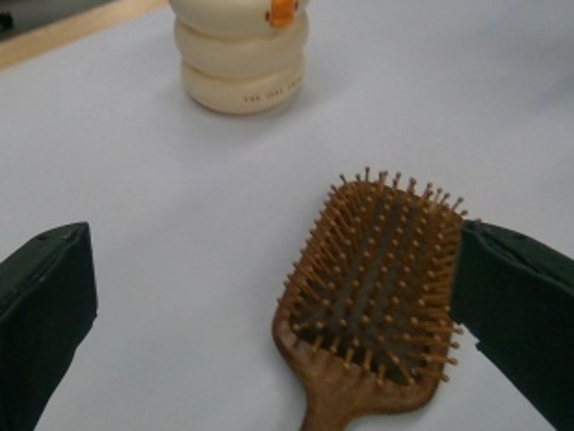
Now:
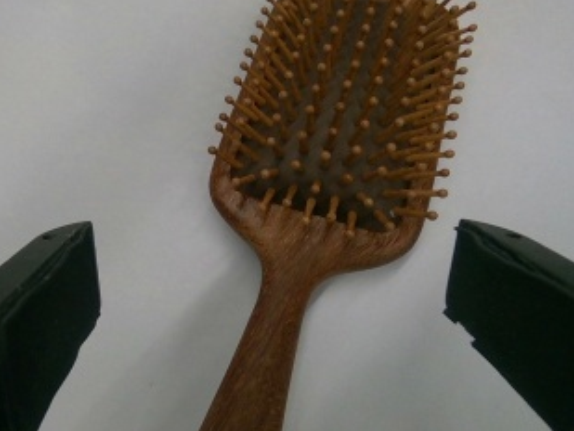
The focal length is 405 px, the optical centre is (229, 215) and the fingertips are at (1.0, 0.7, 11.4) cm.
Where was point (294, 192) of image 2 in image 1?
[338, 342]
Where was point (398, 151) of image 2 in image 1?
[419, 323]
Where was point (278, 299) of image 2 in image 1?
[319, 427]
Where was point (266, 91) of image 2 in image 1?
[323, 262]
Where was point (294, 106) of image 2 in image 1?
[343, 277]
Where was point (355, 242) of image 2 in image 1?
[383, 390]
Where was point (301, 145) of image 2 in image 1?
[348, 308]
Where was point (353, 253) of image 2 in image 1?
[381, 399]
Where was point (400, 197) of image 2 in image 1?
[420, 359]
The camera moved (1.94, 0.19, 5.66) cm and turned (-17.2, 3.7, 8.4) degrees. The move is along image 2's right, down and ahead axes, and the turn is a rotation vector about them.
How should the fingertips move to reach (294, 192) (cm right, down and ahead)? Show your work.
Match in image 1: (338, 342)
Lens distortion: small
Corrected for the turn = (338, 342) rotated by (17.2, -3.7, -8.4) degrees = (314, 202)
Disparity in x = 314 - 294 = 20 px
Pixels from centre = 314 - 229 = 85 px
Depth = (focal length * move right - pixels from centre * move ahead) / disparity = (405 * 1.94 - 85 * 5.66) / 20 = (785.7 - 481.1) / 20 = 304.6 / 20 = 15.2 cm
Right of the camera = (x - centre x) * depth / focal length = (294 - 229) * 15.2 / 405 = 2.4 cm
Down from the camera = (y - centre y) * depth / focal length = (192 - 215) * 15.2 / 405 = -0.9 cm
From the fingertips = (right, down, depth) - fingertips = (2.4, -0.9, 15.2) - (1.0, 0.7, 11.4) = (1.4, -1.6, 3.8) cm
Between the fingers? no
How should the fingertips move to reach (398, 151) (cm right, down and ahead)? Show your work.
Match in image 1: (419, 323)
Lens distortion: small
Corrected for the turn = (419, 323) rotated by (17.2, -3.7, -8.4) degrees = (388, 173)
Disparity in y = 173 - 151 = 22 px
Pixels from centre = 173 - 215 = -42 px
Depth = (focal length * move down - pixels from centre * move ahead) / disparity = (405 * 0.19 - (-42) * 5.66) / 22 = (76.95 - (-237.72)) / 22 = 314.67 / 22 = 14.3 cm
Right of the camera = (x - centre x) * depth / focal length = (398 - 229) * 14.3 / 405 = 6.0 cm
Down from the camera = (y - centre y) * depth / focal length = (151 - 215) * 14.3 / 405 = -2.3 cm
From the fingertips = (right, down, depth) - fingertips = (6.0, -2.3, 14.3) - (1.0, 0.7, 11.4) = (5.0, -3.0, 2.9) cm
Between the fingers? no
